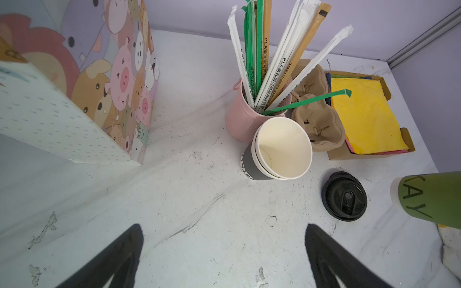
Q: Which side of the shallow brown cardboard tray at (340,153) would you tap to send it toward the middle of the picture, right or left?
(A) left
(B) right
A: (B)
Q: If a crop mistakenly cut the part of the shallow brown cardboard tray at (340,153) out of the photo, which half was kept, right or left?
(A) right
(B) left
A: (B)
